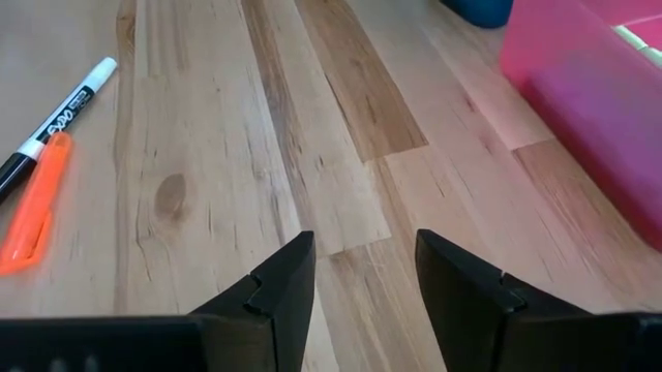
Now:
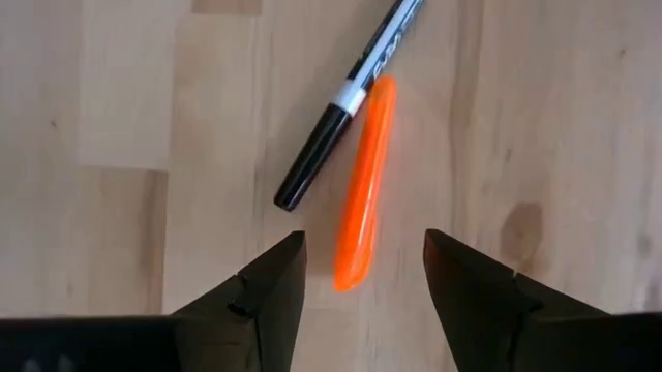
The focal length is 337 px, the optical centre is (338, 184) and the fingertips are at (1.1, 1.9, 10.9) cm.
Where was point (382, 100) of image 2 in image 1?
[58, 147]
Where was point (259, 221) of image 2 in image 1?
out of view
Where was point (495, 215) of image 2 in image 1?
[150, 189]
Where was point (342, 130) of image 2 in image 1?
[24, 167]
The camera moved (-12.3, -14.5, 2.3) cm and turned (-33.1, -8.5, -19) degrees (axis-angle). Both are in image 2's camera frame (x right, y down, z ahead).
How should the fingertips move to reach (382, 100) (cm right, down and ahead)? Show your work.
Same point in image 1: (58, 147)
Lens distortion: small
With the camera's turn undone = (58, 147) rotated by (33.1, 8.5, 19) degrees = (120, -187)
Disparity in y = -187 − 100 = -287 px
Pixels from centre = -187 − 184 = -371 px
Depth = (focal length × move down − pixels from centre × move ahead) / disparity = (337 × (-14.5) − (-371) × 2.3) / (-287) = (-4886.5 − (-853.3)) / (-287) = -4033.2 / (-287) = 14.1 cm
Right of the camera = (x − centre x) × depth / focal length = (382 − 338) × 14.1 / 337 = 1.8 cm
Down from the camera = (y − centre y) × depth / focal length = (100 − 184) × 14.1 / 337 = -3.5 cm
From the fingertips = (right, down, depth) − fingertips = (1.8, -3.5, 14.1) − (1.1, 1.9, 10.9) = (0.7, -5.4, 3.2) cm
Between the fingers? no
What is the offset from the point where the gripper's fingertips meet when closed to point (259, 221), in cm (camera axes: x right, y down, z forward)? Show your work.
Same point in image 1: out of view, so can't triangulate
Depth ≈ 14.6 cm
Right of the camera = (x − centre x) × depth / focal length = (259 − 338) × 14.6 / 337 = -3.4 cm
Down from the camera = (y − centre y) × depth / focal length = (221 − 184) × 14.6 / 337 = 1.6 cm
From the fingertips = (right, down, depth) − fingertips = (-3.4, 1.6, 14.6) − (1.1, 1.9, 10.9) = (-4.5, -0.3, 3.7) cm
Between the fingers? no
